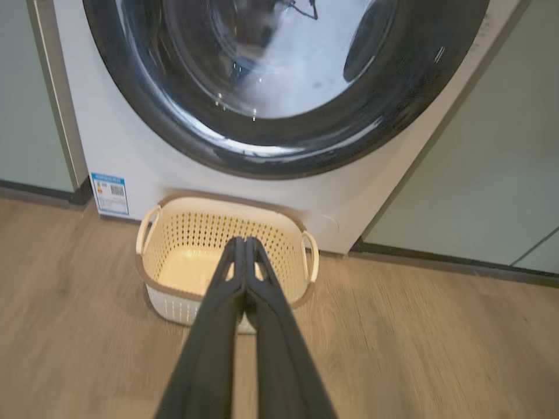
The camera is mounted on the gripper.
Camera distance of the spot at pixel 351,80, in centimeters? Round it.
I'd say 42cm.
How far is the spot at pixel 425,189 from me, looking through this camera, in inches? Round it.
23in from the camera.
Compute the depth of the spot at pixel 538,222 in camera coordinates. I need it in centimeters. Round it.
That's 67cm.
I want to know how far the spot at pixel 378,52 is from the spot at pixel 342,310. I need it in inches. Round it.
That's roughly 20in.
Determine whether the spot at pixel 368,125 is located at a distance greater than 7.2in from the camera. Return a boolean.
true
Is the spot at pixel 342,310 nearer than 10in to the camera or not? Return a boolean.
false
